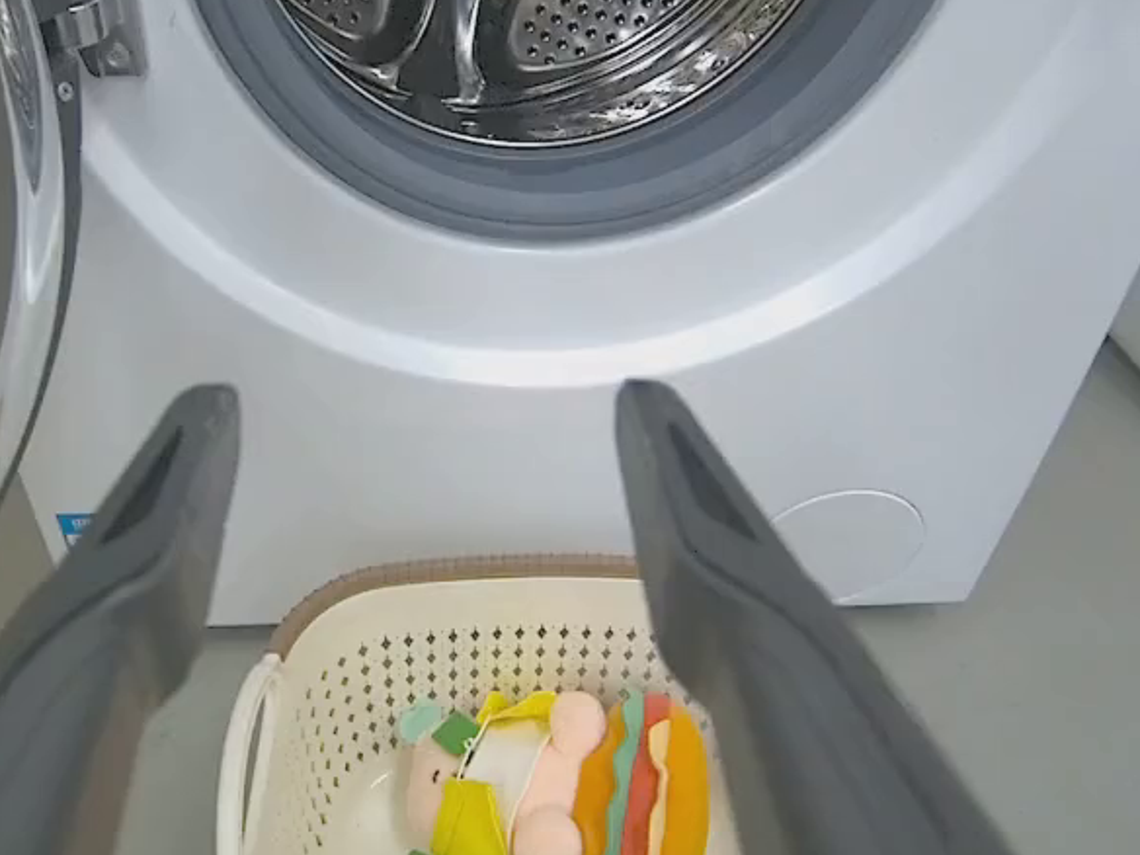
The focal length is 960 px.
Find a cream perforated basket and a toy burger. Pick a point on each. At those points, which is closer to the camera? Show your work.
Cream perforated basket: at (451, 629), depth ≈ 54.0 cm
Toy burger: at (557, 785), depth ≈ 48.8 cm
Depths: 48.8 < 54.0
Answer: toy burger
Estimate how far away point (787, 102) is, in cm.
44.5
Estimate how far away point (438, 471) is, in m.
0.554
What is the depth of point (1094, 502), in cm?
75.9
